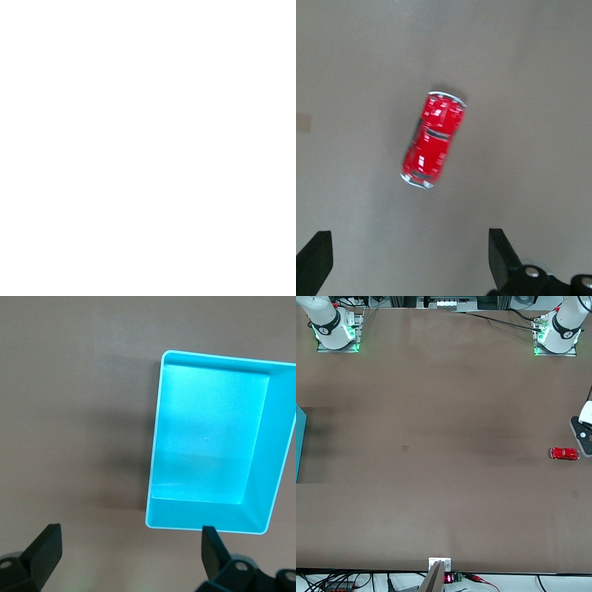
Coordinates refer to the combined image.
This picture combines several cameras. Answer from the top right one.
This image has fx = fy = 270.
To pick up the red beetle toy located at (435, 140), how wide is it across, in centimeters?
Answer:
Probably around 4.1cm.
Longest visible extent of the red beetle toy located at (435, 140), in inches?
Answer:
I'd guess 4.4in.
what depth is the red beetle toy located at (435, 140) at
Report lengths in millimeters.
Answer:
Looks like 288mm.
